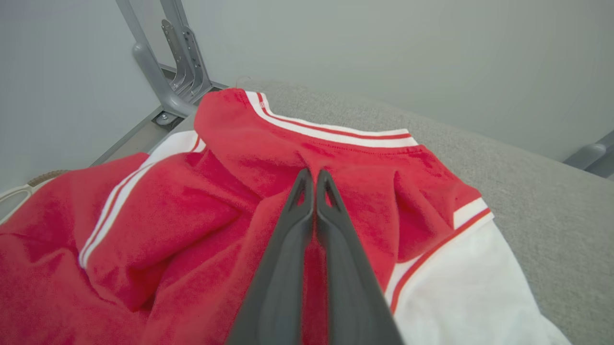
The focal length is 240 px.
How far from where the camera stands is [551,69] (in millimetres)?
333

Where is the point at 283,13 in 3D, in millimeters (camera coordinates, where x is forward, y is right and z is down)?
(373, -37, -248)

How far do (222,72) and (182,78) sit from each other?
13.3 cm

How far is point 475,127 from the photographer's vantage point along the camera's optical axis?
1.487 feet

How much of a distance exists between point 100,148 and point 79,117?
0.079 m

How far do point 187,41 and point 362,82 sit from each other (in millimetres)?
417

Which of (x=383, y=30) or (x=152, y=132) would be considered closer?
(x=383, y=30)

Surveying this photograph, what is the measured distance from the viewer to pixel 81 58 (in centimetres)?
37.0

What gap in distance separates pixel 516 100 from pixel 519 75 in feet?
0.173

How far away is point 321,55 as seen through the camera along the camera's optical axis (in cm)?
41.8

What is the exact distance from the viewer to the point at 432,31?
337 mm

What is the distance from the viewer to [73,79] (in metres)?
0.369

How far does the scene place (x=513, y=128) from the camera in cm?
43.2

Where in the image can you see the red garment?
(192, 216)

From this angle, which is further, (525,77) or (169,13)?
(169,13)

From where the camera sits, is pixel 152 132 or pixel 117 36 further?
pixel 152 132

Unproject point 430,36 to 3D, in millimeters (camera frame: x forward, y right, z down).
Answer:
(343, 185, -195)

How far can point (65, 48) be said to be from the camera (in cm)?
34.3
